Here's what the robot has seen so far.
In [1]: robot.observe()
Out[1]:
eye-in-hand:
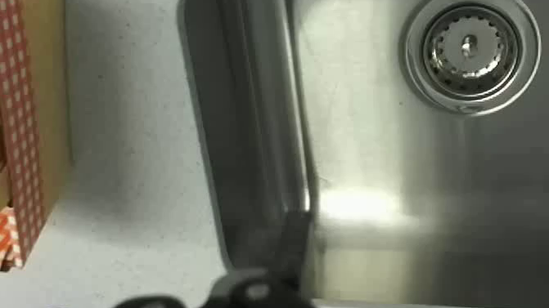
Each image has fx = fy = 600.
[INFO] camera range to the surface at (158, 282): 51 centimetres.
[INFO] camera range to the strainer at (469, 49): 52 centimetres.
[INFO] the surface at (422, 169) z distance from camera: 56 centimetres.
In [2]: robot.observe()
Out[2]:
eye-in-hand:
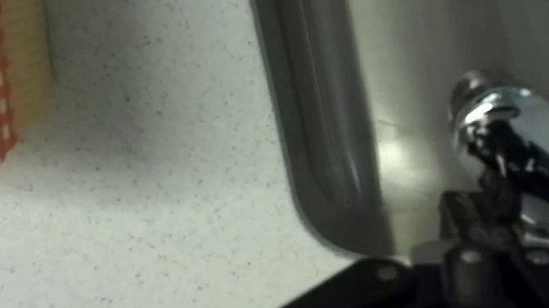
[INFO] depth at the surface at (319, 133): 41 centimetres.
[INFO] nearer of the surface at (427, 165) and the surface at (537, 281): The surface at (537, 281).
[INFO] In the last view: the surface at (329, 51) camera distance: 41 centimetres.
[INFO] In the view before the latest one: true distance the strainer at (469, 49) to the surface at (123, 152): 30 centimetres.
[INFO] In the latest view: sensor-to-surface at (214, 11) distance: 29 centimetres.
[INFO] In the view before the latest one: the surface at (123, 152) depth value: 47 centimetres.
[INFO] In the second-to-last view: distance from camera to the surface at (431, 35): 52 centimetres.
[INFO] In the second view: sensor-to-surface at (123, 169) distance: 33 centimetres.
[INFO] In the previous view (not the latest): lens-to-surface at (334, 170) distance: 59 centimetres.
